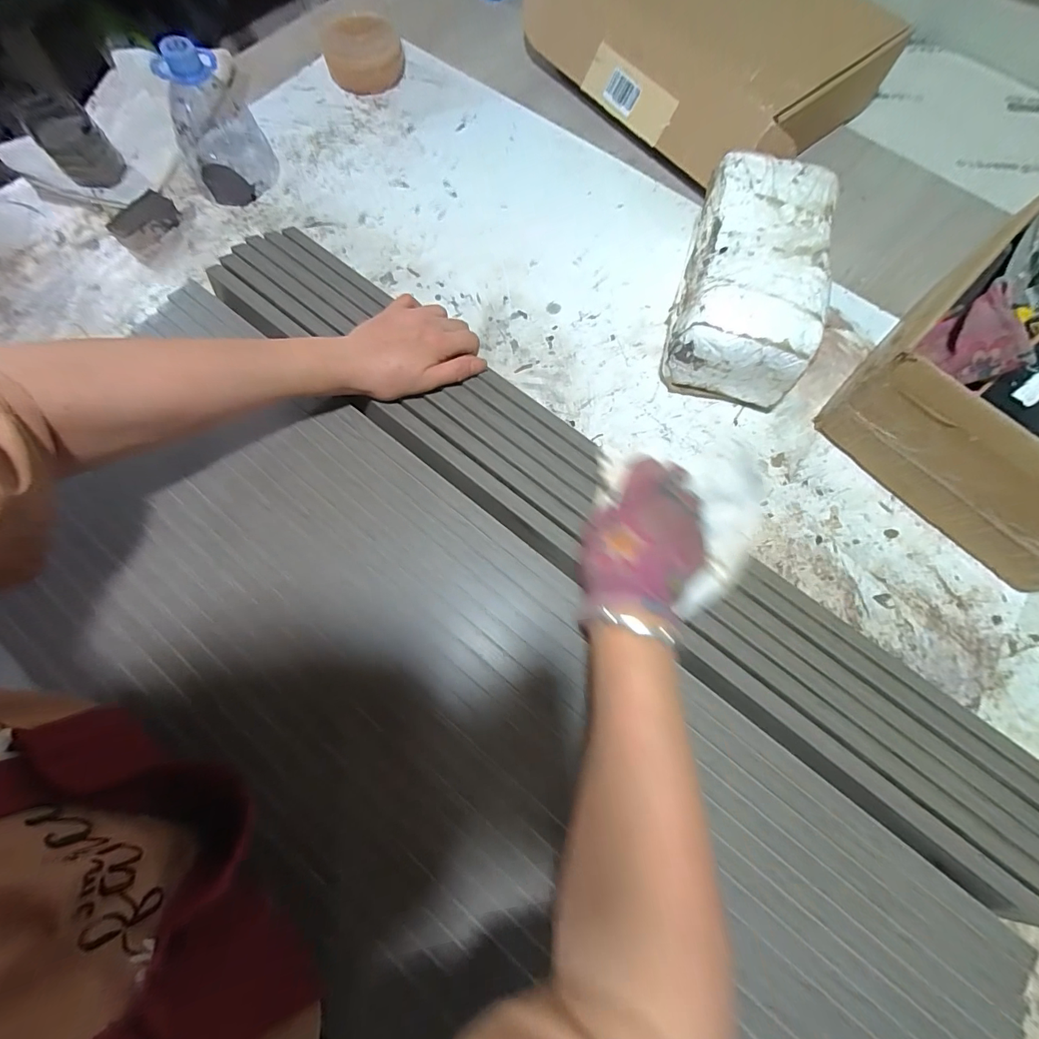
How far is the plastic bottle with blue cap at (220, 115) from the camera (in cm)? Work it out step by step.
Edges: (169, 36), (252, 202)
Physical size ≈ 21.1 cm
Apparent size = √((252 - 169)² + (202 - 36)²) = 186 px
Focal length ≈ 450 px
Distance = focal length · physical size / apparent size = 450 · 21.1 / 186 = 51.0 cm
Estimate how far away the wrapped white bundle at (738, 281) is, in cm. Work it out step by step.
Edges: (784, 158), (728, 400)
Physical size ≈ 25.4 cm
Apparent size = √((784 - 728)² + (400 - 158)²) = 248 px
Distance = focal length · physical size / apparent size = 450 · 25.4 / 248 = 46.1 cm
